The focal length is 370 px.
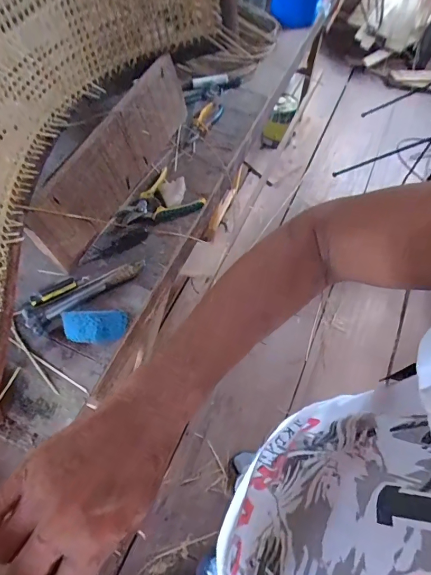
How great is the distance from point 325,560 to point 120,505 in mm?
135

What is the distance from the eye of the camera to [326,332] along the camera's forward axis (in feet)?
4.592

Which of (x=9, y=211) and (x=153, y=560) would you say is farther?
(x=153, y=560)

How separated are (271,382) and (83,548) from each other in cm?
118.1

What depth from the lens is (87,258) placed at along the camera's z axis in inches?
29.07

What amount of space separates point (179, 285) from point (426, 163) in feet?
3.934

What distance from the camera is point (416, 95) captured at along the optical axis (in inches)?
61.92

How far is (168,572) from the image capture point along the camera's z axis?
106.2 centimetres

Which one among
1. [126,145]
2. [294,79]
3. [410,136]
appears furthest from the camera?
[410,136]

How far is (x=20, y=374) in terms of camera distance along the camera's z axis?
0.628 meters

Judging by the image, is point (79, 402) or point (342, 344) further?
point (342, 344)

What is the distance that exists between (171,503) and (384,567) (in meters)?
1.121

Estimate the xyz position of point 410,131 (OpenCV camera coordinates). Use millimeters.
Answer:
(993, -791, 1900)

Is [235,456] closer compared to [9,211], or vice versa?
[9,211]

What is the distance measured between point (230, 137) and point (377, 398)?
2.389 ft

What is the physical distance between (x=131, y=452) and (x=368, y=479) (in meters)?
0.164

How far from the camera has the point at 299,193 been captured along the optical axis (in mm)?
1680

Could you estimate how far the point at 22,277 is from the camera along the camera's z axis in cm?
71.2

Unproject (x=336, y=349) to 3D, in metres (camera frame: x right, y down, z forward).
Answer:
(0.455, 0.232, 1.407)

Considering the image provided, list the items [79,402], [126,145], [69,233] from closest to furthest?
[79,402] < [69,233] < [126,145]

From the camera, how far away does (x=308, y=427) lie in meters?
0.418

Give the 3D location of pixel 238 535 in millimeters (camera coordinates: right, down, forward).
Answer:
(22, 235, 353)

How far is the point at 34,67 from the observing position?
0.639m
